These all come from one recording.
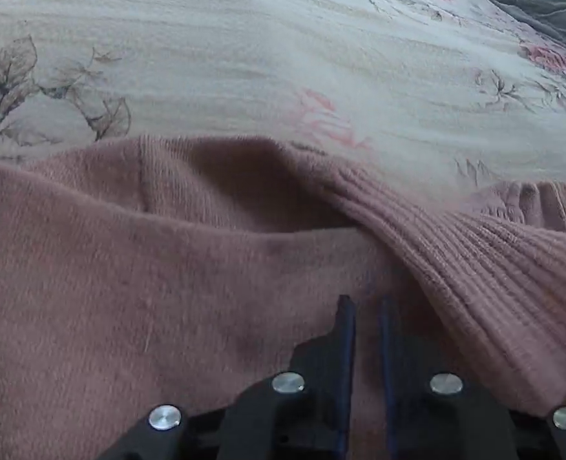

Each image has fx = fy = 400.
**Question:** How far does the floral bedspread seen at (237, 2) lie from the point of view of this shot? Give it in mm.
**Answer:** 319 millimetres

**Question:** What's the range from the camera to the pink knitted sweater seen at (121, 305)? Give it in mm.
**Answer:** 139 millimetres

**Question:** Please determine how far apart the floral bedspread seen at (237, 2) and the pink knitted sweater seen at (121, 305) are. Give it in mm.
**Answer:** 294 millimetres

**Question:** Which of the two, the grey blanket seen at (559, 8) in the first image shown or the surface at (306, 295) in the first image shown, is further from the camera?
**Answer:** the grey blanket seen at (559, 8) in the first image shown

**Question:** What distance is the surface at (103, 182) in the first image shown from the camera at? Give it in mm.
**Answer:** 160 millimetres

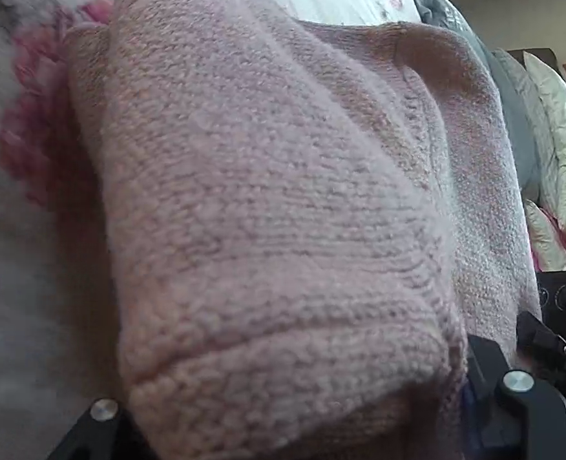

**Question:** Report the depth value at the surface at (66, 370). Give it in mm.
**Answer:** 90 millimetres

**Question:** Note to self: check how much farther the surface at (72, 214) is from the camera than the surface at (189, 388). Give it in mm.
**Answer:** 43 millimetres

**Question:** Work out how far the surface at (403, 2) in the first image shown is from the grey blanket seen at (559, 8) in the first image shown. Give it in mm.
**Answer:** 567 millimetres

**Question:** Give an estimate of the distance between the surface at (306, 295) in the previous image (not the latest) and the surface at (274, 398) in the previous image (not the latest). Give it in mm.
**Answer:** 77 millimetres

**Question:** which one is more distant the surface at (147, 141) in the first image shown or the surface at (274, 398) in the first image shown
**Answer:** the surface at (147, 141) in the first image shown

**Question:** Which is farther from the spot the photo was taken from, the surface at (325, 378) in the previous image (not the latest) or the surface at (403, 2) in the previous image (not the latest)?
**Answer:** the surface at (403, 2) in the previous image (not the latest)

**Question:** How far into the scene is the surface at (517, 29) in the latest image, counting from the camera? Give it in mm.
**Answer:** 1597 millimetres

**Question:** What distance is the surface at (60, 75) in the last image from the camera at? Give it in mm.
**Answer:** 100 millimetres

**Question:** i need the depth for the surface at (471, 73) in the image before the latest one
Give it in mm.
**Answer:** 396 millimetres

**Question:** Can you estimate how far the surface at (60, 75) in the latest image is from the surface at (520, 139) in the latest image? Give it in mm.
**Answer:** 1176 millimetres

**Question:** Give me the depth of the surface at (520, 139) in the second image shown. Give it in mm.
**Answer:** 979 millimetres

